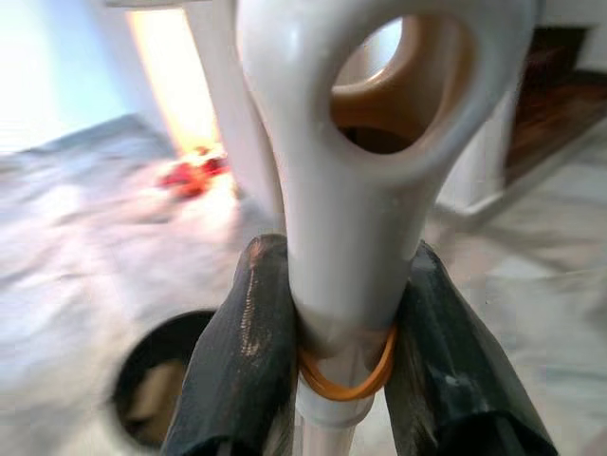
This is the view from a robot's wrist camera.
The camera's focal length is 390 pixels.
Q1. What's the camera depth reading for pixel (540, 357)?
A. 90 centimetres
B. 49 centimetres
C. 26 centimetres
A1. A

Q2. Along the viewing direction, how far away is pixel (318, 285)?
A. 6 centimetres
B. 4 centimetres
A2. A

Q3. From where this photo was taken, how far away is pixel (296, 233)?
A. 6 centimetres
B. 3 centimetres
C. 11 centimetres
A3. A

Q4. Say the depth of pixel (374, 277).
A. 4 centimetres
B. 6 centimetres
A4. B

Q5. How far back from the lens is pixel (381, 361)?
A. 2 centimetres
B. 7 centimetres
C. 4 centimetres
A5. B

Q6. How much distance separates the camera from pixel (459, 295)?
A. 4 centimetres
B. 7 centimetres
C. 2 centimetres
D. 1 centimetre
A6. B

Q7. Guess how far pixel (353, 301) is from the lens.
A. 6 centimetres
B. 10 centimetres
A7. A

